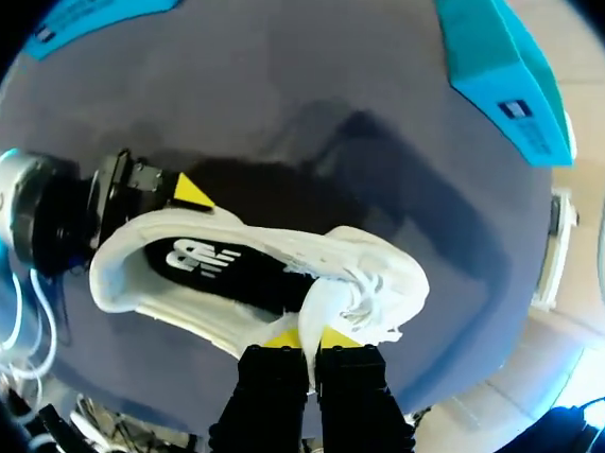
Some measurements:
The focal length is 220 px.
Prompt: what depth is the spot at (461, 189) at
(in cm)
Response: around 26.3 cm

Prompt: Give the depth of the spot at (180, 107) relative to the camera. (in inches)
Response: around 6.9 in

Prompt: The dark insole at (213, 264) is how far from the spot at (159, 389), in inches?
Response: around 9.6 in

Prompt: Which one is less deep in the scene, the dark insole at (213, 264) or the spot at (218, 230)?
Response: the spot at (218, 230)

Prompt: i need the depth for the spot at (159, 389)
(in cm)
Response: around 20.6 cm

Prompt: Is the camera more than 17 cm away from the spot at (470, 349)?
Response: yes

